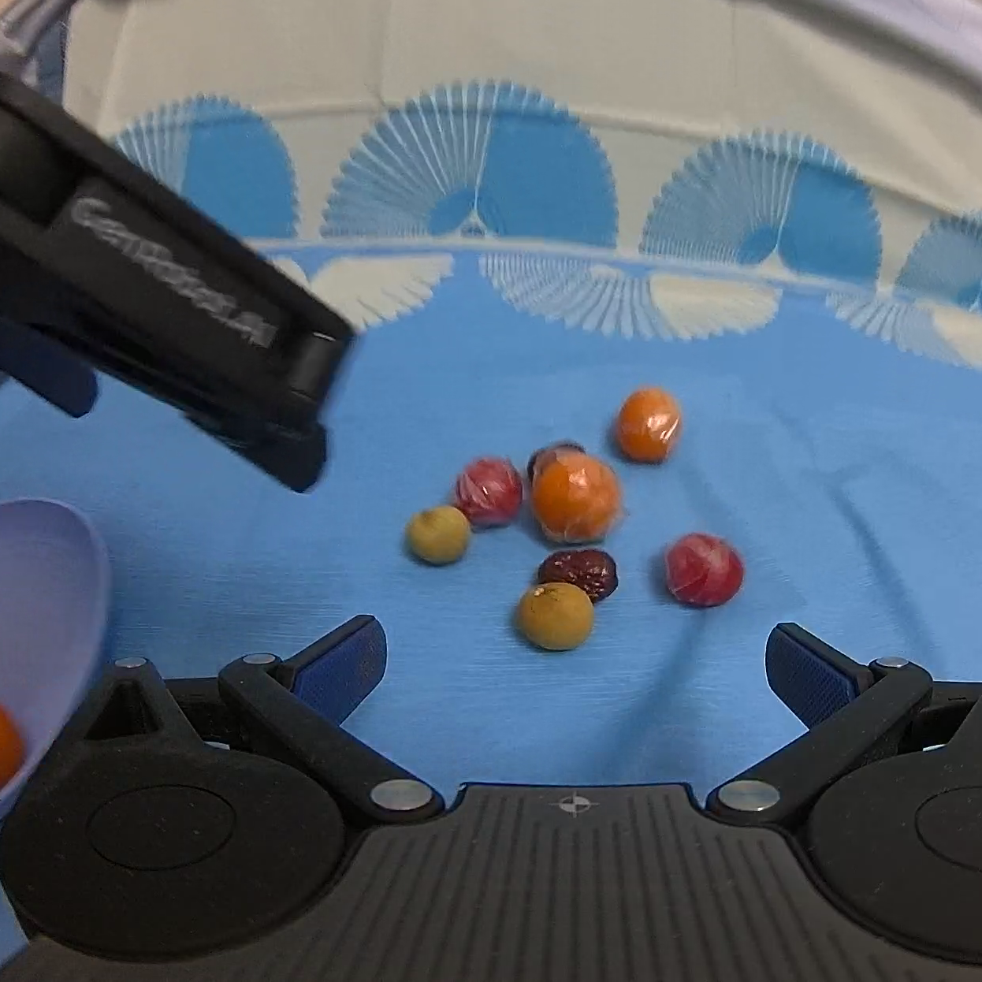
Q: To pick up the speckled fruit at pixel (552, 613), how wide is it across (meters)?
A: About 0.029 m.
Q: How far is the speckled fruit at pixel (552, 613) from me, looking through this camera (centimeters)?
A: About 21.1 cm.
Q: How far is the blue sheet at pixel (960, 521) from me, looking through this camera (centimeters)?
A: About 28.4 cm.
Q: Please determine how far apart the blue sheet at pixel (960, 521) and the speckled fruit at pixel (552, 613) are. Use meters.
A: About 0.239 m.
